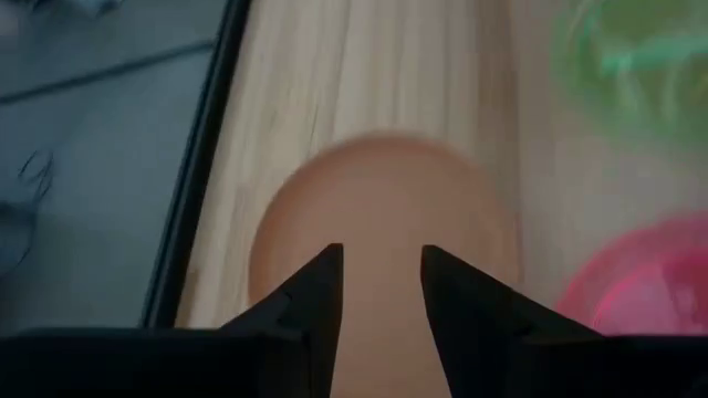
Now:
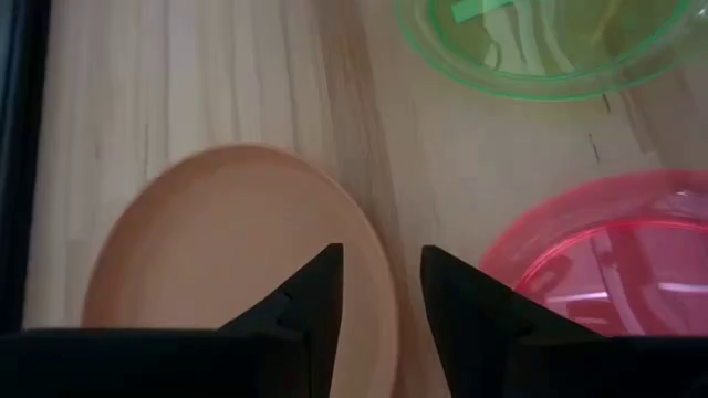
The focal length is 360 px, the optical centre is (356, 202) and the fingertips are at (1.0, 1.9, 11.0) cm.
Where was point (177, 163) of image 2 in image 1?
[339, 143]
